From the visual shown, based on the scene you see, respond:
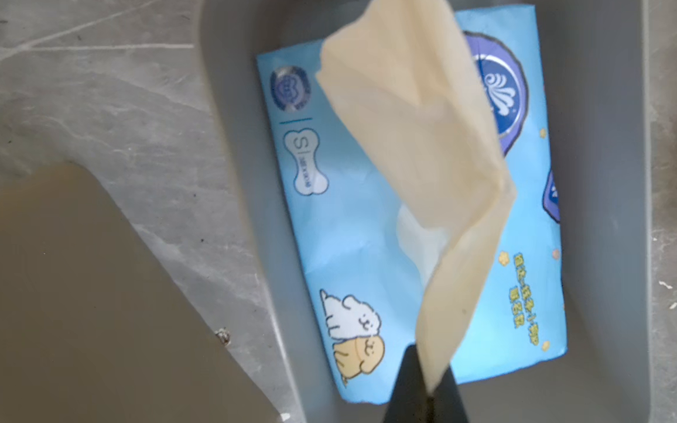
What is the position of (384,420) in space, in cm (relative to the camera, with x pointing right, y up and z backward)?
(0.9, -3.5, -7.6)

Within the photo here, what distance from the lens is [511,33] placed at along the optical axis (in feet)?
0.388

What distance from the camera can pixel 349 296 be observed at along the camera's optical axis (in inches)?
6.15

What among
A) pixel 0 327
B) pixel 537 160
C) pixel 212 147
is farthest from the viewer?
pixel 212 147

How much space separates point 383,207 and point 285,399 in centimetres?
15.3

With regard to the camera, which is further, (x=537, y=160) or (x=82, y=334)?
(x=82, y=334)

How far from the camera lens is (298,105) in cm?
13.7

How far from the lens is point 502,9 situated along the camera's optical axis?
0.117 meters

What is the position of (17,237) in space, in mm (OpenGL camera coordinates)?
(-111, -6, -168)

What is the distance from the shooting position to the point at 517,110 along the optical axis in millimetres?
126

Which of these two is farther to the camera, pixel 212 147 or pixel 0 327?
pixel 212 147

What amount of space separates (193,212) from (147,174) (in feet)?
0.087

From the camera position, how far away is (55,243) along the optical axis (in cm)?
18.0

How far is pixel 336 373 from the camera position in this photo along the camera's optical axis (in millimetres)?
168

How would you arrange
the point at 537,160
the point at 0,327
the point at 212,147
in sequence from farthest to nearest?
the point at 212,147, the point at 0,327, the point at 537,160

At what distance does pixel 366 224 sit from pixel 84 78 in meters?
0.144

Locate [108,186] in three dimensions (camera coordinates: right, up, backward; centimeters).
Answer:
(-10.5, 1.3, -21.1)

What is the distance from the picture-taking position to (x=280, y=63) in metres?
0.133

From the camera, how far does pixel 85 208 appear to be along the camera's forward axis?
199 mm

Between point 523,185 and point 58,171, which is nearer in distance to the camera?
point 523,185

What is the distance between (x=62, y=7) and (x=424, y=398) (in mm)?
204

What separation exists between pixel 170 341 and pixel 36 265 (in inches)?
2.52

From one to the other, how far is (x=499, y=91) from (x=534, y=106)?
0.049ft
